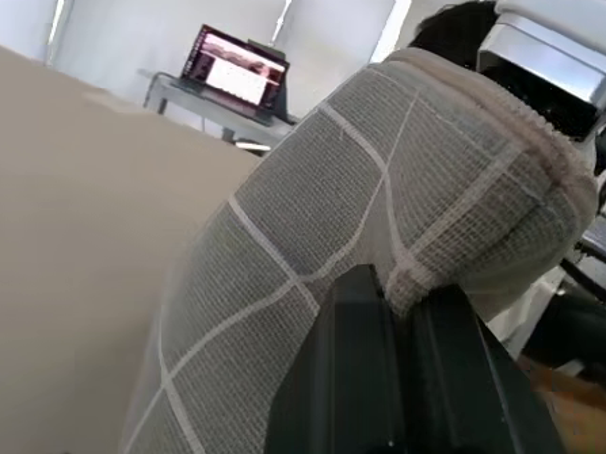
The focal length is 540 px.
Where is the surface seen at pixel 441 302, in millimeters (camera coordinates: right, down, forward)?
(19, 10, 71)

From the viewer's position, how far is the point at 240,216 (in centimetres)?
14.2

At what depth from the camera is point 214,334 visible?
0.12 metres

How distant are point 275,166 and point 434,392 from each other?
0.09 m

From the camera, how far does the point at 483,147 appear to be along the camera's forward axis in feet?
0.24

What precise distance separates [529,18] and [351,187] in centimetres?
5.5

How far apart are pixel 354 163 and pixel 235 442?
66 millimetres

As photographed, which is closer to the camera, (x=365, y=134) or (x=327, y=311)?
(x=327, y=311)

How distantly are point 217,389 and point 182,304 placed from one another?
0.107ft

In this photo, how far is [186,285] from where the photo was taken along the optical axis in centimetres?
13.6

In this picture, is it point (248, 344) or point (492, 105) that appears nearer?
point (492, 105)

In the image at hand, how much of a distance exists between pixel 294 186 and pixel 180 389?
5.6 cm

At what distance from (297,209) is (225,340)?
3.7cm

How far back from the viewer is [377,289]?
0.07m

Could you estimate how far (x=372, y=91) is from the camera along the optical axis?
0.13 m

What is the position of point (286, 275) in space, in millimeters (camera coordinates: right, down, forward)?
(-3, 11, 119)

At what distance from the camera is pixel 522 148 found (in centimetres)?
7.2

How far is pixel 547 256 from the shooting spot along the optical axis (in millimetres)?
79

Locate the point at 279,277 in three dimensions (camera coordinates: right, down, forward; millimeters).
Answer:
(-5, 11, 120)

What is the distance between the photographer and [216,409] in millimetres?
101

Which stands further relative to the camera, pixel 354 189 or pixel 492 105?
pixel 354 189
